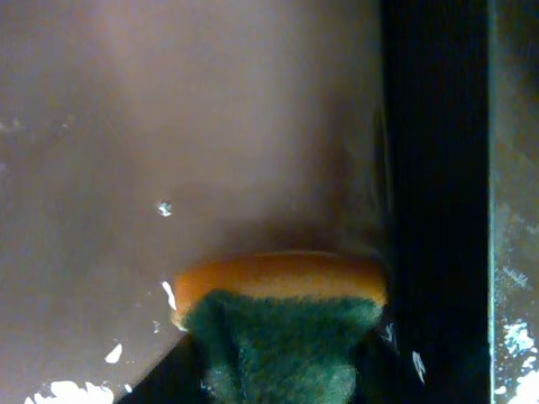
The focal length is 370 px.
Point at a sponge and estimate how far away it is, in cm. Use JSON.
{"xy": [279, 310], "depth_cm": 8.0}
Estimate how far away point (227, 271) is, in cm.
8.8
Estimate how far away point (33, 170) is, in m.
0.100
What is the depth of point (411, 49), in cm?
8.6
